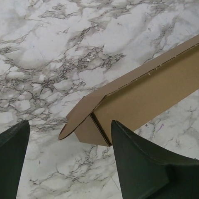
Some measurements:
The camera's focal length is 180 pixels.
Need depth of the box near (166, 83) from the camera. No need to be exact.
The depth is 228 millimetres.
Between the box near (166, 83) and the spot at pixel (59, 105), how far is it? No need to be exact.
roughly 219 millimetres
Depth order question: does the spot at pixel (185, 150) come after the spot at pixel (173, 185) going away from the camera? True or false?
true
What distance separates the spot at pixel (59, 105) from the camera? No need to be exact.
Somewhere near 369 millimetres.
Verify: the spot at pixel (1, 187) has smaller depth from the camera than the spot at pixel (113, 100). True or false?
true
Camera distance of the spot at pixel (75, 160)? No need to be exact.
Depth: 354 millimetres.
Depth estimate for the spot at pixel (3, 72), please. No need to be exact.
Approximately 351 millimetres.
